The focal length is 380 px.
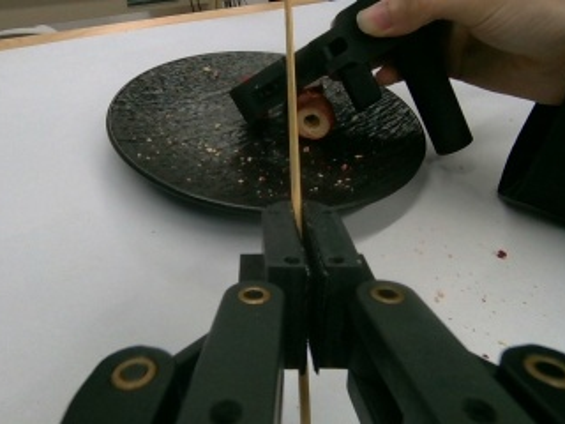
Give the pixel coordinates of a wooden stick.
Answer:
[290,106]

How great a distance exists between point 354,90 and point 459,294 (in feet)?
0.407

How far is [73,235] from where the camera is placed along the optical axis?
0.617 feet

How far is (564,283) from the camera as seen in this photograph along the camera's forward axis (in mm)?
207

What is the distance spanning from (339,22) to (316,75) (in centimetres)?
3.0

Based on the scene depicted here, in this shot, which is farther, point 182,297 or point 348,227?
point 348,227

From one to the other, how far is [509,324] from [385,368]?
154mm

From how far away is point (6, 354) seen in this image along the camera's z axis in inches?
5.53

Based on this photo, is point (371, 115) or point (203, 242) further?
point (371, 115)

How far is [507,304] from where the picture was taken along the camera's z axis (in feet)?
0.629

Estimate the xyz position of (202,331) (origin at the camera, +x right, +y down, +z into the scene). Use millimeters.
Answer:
(-34, 50, 159)

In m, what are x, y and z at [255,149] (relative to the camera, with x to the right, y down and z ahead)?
(-0.018, -0.041, 0.248)

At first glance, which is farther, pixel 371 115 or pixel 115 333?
pixel 371 115

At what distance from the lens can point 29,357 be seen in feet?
0.461

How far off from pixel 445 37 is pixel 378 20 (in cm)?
5.9

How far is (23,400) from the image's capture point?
0.425 feet

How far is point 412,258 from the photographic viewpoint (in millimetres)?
207

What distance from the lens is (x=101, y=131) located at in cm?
26.1
